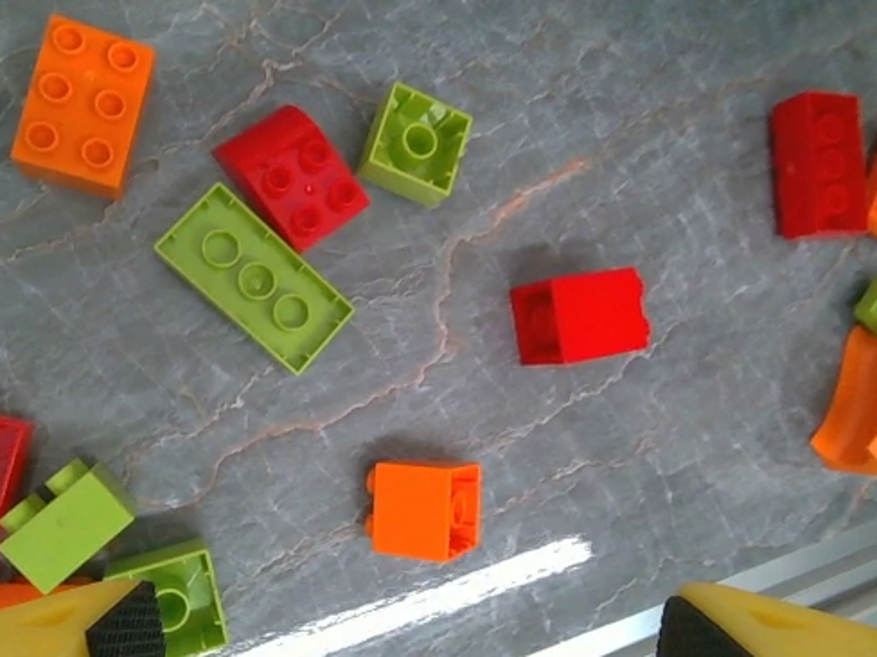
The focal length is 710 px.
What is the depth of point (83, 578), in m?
0.223
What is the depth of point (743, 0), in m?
0.331
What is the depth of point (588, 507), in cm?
29.1
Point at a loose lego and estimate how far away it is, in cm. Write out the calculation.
Location: (577, 318)
Edges: (515, 328), (643, 307)
Apparent size = sqrt((643 - 515)^2 + (328 - 307)^2) = 130 px
True size ≈ 4.9 cm
Distance from the camera = focal length * true size / apparent size = 710 * 4.9 / 130 = 26.8 cm
